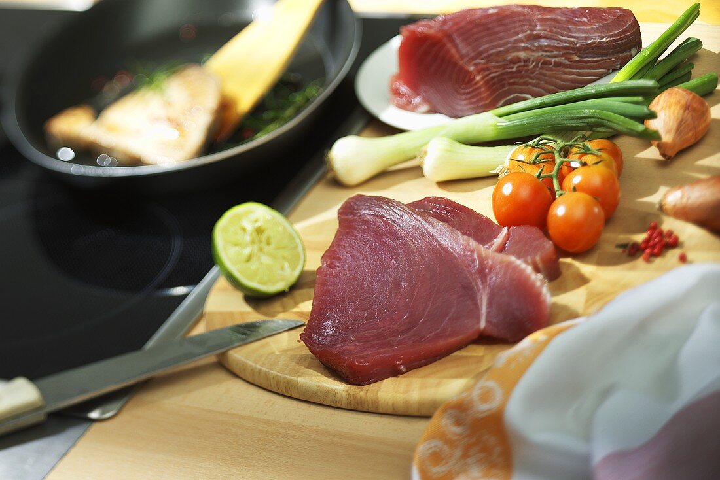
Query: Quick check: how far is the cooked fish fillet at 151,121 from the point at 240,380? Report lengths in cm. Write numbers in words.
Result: twenty-nine centimetres
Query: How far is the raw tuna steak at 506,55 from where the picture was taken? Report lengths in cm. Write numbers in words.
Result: sixty-eight centimetres
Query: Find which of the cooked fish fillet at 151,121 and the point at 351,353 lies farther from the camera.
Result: the cooked fish fillet at 151,121
